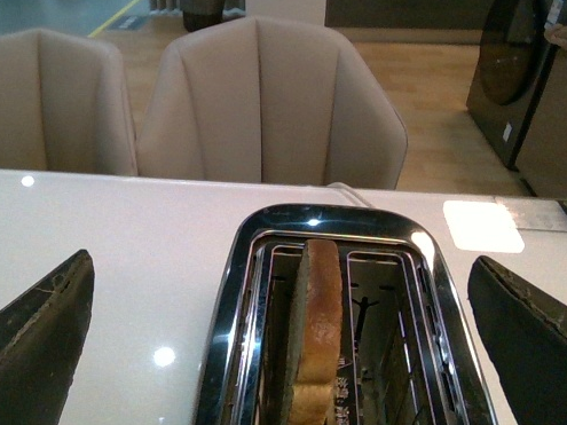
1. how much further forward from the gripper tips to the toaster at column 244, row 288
5.7 inches
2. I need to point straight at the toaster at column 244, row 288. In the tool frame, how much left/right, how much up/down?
0.3 inches left / 5.9 inches down
